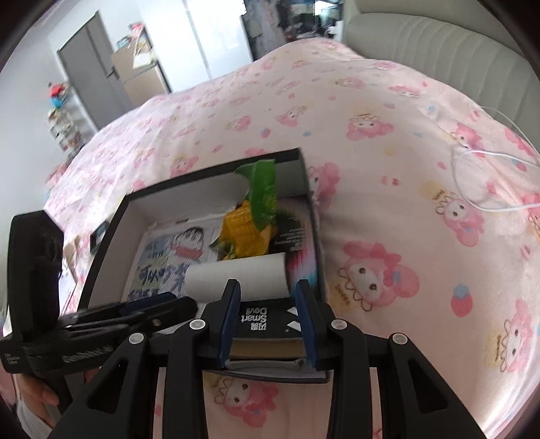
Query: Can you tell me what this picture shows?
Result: A black gripper is held over an open bin of assorted items, which sits on a bed with a pink cartoon-print cover.
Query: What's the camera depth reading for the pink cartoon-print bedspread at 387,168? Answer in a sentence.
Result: Looking through the camera, the pink cartoon-print bedspread at 387,168 is about 24.6cm away.
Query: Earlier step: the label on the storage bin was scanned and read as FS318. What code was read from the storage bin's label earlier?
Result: The code read from the label was FS318.
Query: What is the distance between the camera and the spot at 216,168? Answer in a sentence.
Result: The distance between the lens and the spot at 216,168 is 26.4cm.
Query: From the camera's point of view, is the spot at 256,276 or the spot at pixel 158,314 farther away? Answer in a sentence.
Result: Measured from the camera, the farther of the spot at pixel 158,314 and the spot at 256,276 is the spot at 256,276.
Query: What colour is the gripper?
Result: Black.
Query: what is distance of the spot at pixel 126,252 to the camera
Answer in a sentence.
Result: The distance between the camera and the spot at pixel 126,252 comes out to 28.6cm.
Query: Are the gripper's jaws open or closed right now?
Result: The gripper's jaws are open.
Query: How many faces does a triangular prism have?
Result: A triangular prism has five faces.
